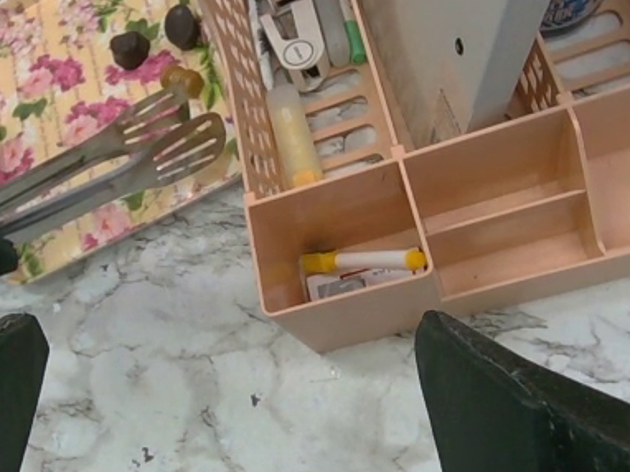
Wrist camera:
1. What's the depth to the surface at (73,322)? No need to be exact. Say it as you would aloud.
eighteen inches
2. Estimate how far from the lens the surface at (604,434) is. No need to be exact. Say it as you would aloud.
three inches
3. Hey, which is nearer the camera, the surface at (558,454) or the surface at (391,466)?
the surface at (558,454)
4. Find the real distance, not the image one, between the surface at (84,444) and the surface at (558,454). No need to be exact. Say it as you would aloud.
fifteen inches
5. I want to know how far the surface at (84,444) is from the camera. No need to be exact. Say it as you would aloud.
sixteen inches
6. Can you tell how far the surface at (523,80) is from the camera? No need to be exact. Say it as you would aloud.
fourteen inches
